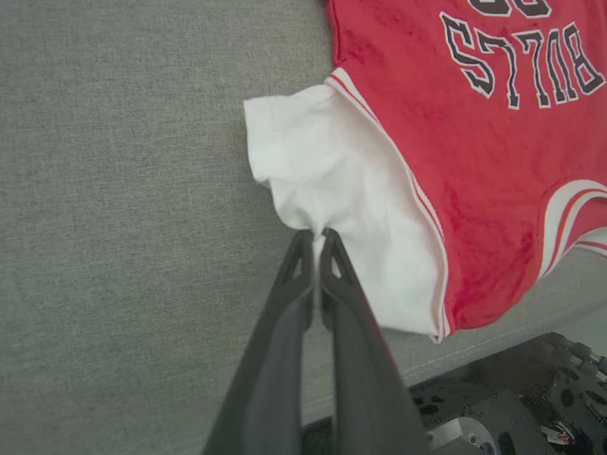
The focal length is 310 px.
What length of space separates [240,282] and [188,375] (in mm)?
50

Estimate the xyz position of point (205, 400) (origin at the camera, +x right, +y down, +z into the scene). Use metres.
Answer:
(-0.048, 0.084, 0.152)

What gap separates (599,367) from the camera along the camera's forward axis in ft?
1.231

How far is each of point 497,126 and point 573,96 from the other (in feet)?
0.307

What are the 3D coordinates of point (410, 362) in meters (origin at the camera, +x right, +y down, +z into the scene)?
(0.062, 0.078, 0.181)

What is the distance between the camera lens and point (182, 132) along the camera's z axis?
0.509 ft

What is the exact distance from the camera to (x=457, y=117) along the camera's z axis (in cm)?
19.4

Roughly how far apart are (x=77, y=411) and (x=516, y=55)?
13.53 inches

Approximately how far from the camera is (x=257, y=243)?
16.0cm

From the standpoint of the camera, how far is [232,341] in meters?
0.155

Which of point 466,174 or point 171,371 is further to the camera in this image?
point 466,174

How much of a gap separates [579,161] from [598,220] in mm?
46

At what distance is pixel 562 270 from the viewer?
8.63 inches

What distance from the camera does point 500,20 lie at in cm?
22.0

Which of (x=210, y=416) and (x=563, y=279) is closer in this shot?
(x=210, y=416)

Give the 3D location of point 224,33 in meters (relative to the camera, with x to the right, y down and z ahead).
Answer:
(-0.044, -0.109, 0.167)

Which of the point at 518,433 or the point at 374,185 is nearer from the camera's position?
the point at 374,185

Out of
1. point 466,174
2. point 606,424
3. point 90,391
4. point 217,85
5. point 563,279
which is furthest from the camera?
point 606,424

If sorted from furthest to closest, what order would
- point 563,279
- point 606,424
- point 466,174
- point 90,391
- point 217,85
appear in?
1. point 606,424
2. point 563,279
3. point 466,174
4. point 217,85
5. point 90,391

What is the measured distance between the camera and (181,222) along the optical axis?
15.1 centimetres

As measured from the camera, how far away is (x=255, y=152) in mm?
143

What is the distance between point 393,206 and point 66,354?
168mm

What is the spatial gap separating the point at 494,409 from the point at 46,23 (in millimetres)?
540
